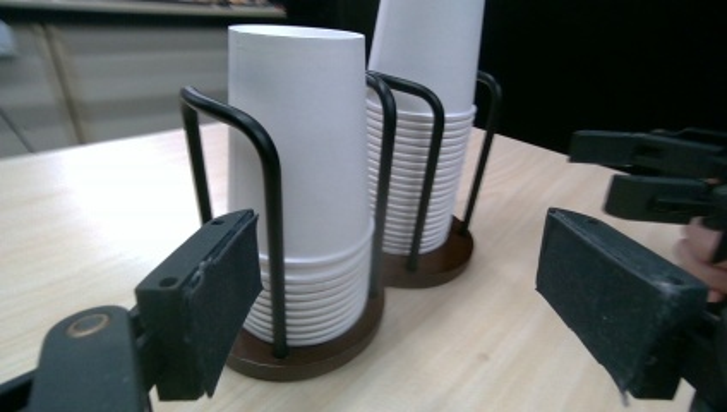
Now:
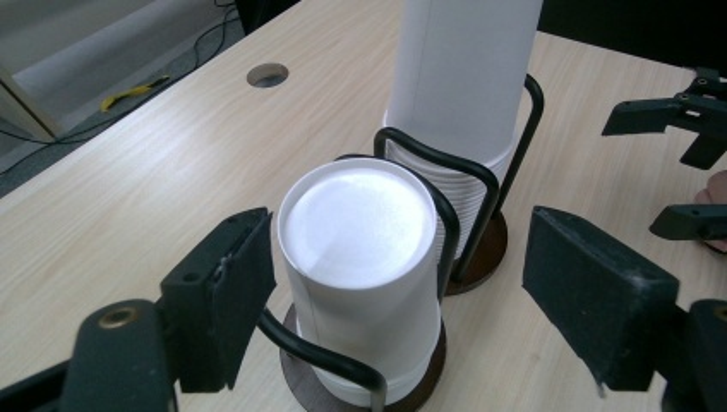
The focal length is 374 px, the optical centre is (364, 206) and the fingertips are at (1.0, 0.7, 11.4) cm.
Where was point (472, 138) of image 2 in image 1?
[430, 79]
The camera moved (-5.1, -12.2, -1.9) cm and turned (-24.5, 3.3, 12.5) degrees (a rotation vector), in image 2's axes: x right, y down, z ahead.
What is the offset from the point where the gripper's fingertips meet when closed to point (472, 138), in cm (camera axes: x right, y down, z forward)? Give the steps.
Same point in image 1: (430, 79)
Lens distortion: small
Without the rotation = (430, 79) rotated by (24.5, -3.3, -12.5) degrees = (366, -157)
Parallax in y = -157 - 138 = -295 px
Pixels from centre = -157 - 206 = -363 px
Depth = (focal length × move down - pixels from centre × move ahead) / parallax = (374 × (-12.2) - (-363) × (-1.9)) / (-295) = (-4562.8 - 689.7) / (-295) = -5252.5 / (-295) = 17.8 cm
Right of the camera = (x - centre x) × depth / focal length = (472 - 364) × 17.8 / 374 = 5.1 cm
Down from the camera = (y - centre y) × depth / focal length = (138 - 206) × 17.8 / 374 = -3.2 cm
Offset = (right, down, depth) - fingertips = (5.1, -3.2, 17.8) - (1.0, 0.7, 11.4) = (4.1, -3.9, 6.4) cm
Would closing now pinch that exact spot? no
